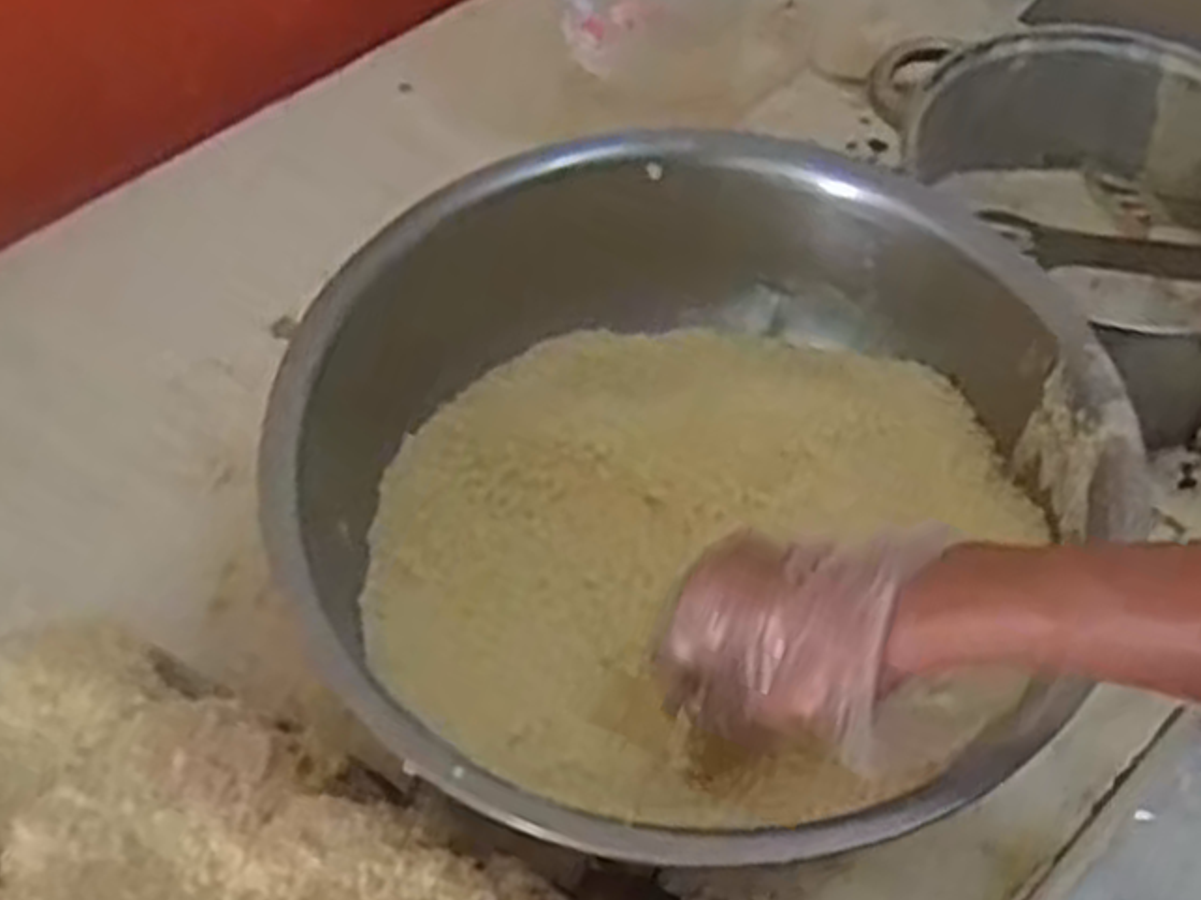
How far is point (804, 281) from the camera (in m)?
0.63
